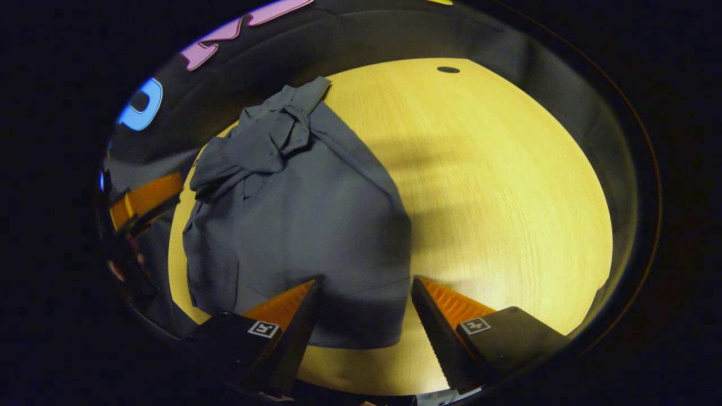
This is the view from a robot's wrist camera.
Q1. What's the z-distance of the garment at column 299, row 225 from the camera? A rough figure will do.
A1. The camera is 19cm from the garment at column 299, row 225.

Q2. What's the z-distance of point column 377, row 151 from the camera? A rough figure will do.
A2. The camera is 20cm from point column 377, row 151.

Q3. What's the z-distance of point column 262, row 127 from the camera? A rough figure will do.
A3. The camera is 25cm from point column 262, row 127.

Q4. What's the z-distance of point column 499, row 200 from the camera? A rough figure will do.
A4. The camera is 14cm from point column 499, row 200.

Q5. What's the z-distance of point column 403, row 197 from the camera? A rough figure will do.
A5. The camera is 17cm from point column 403, row 197.

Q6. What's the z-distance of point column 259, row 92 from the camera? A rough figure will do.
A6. The camera is 38cm from point column 259, row 92.

